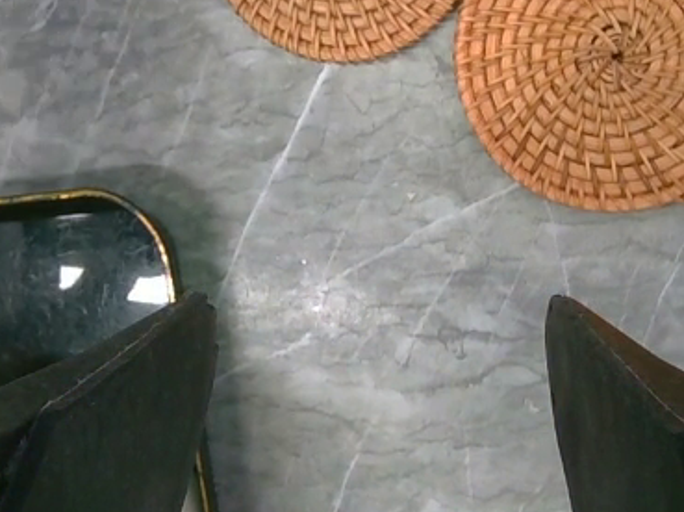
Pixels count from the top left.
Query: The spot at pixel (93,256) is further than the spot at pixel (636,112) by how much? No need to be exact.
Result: roughly 7cm
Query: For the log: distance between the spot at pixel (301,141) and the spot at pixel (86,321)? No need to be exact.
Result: roughly 12cm
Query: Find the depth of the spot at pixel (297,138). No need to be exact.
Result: roughly 27cm
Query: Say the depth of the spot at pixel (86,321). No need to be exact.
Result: roughly 30cm
